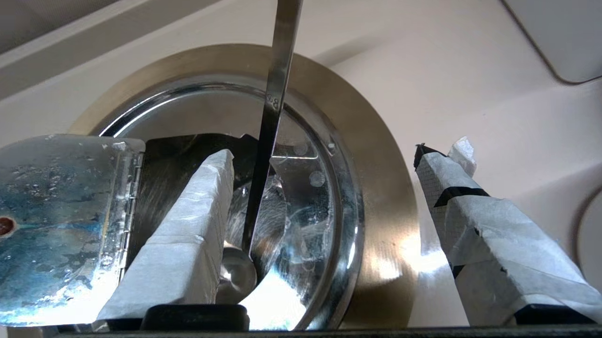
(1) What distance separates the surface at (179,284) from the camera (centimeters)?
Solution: 6.4
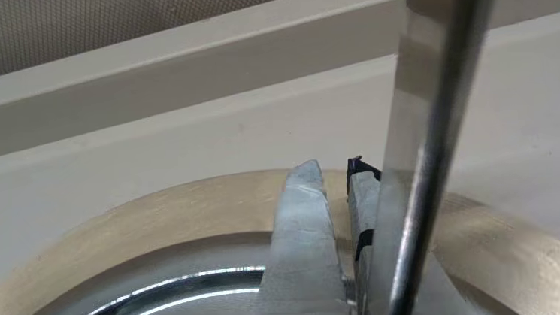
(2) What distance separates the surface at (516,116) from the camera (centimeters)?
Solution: 16.1
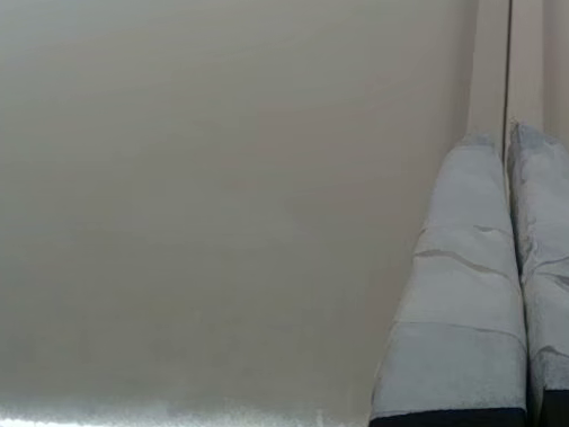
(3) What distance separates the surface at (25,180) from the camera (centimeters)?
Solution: 33.5
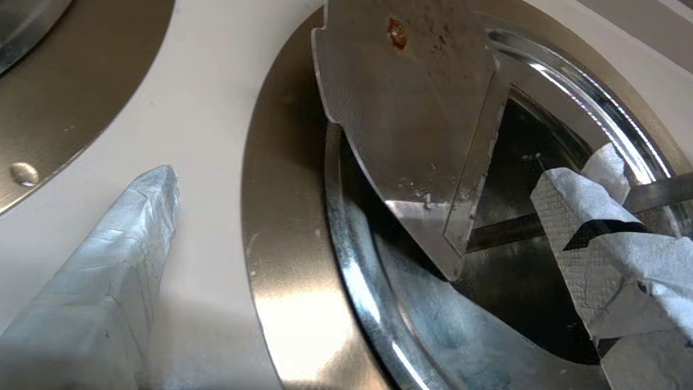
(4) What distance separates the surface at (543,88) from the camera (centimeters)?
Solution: 26.7
